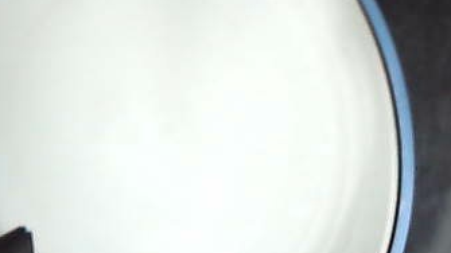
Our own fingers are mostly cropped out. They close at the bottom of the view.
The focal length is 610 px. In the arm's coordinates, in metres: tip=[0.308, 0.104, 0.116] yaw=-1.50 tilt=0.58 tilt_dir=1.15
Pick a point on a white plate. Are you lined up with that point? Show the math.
White plate: pixel (127, 63)
Where the gripper would land: (375, 174)
Offset right in the image ≈ -0.100 m
Offset up in the image ≈ 0.030 m
Image right, in the arm's axes = (cos(yaw), sin(yaw)) = (cos(-1.50), sin(-1.50)) = (0.071, -0.997)
Image up, in the arm's axes = (-sin(yaw), cos(yaw)) = (0.997, 0.071)
Move = offset right × image right + offset up × image up = -0.100 × (0.071, -0.997) + 0.030 × (0.997, 0.071) = (0.023, 0.102) m
New position = tip + move = (0.308, 0.104) + (0.023, 0.102) = (0.331, 0.206) m
Distance to move = √(0.023² + 0.102²) = 0.105 m
Lined up (within 0.02 m)? 0.105 ≥ 0.02, so no
